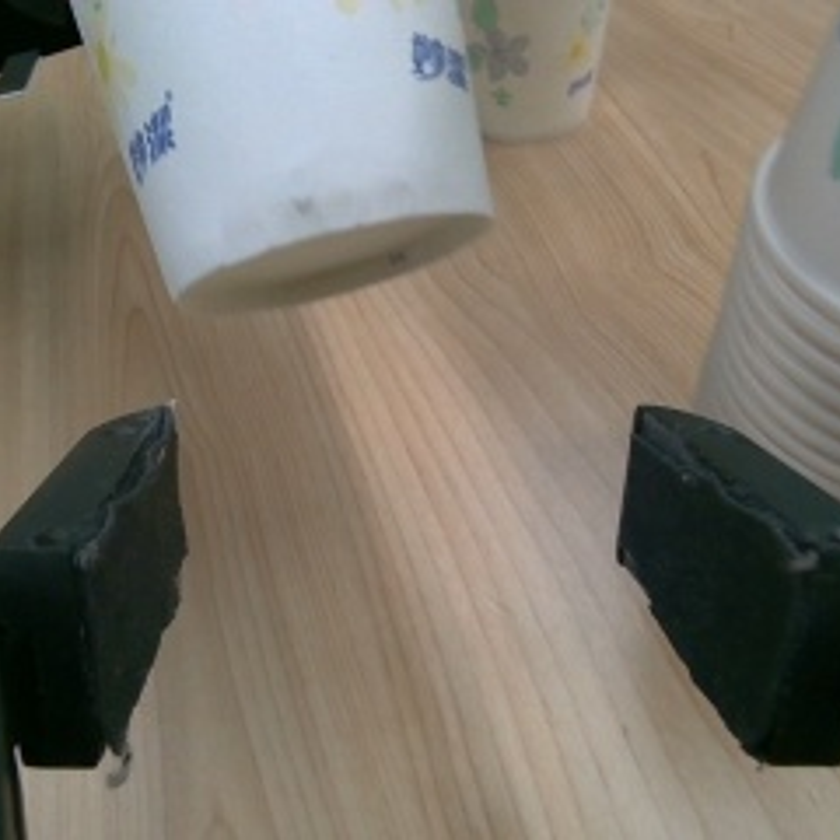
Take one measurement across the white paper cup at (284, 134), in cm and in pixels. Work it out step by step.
Real size ≈ 5.0 cm
Opposite edges: (128, 161), (470, 104)
Size in pixels = √((470 − 128)² + (161 − 104)²) = 347 px
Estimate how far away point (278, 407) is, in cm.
24.8
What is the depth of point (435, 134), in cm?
10.2
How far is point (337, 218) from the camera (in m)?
0.10
